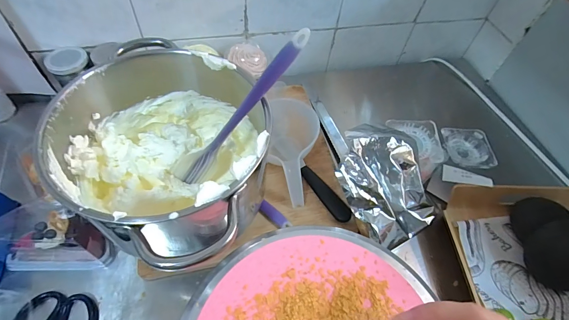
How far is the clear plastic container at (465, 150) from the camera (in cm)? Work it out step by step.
Edge pixels: (441, 129), (497, 164)
Real size ≈ 13.6 cm
Size in pixels = √((497 − 441)² + (164 − 129)²) = 66 px
Focal length ≈ 300 px
Distance = focal length × real size ÷ size in pixels = 300 × 13.6 ÷ 66 = 61.8 cm
